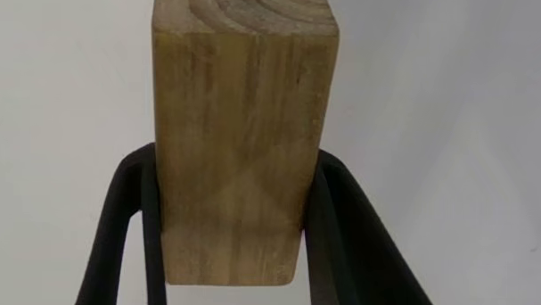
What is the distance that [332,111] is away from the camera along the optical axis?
0.27 m

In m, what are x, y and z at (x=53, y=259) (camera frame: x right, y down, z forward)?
(-0.124, 0.061, 0.313)

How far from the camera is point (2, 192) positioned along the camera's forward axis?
11.36 inches

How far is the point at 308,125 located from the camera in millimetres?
99

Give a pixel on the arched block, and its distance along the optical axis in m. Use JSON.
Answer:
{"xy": [241, 119], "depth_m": 0.097}

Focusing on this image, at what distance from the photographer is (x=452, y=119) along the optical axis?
10.54 inches

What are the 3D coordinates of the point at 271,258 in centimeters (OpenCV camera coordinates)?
(0.0, 2.2, 11.7)

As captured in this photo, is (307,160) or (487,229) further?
(487,229)

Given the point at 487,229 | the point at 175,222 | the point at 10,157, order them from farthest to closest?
the point at 487,229, the point at 10,157, the point at 175,222

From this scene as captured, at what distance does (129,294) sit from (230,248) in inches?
9.32

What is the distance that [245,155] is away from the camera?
3.98 inches

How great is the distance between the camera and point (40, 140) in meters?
0.27

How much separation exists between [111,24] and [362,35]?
105 millimetres

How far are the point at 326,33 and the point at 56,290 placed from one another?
0.29 m

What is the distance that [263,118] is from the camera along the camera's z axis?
97 mm

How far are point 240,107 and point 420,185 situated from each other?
206 mm

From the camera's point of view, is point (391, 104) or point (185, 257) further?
point (391, 104)

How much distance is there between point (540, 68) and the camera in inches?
10.05
